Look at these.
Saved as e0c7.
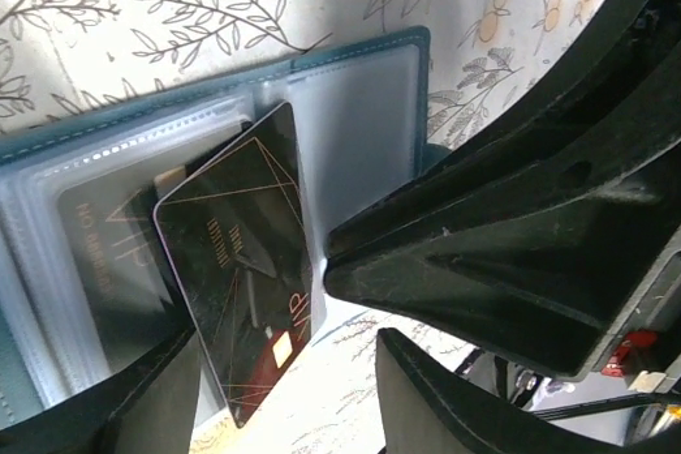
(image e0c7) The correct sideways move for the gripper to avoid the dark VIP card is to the right.
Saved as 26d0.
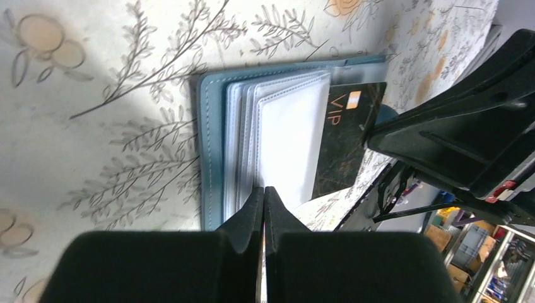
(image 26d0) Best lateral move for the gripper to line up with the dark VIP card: right.
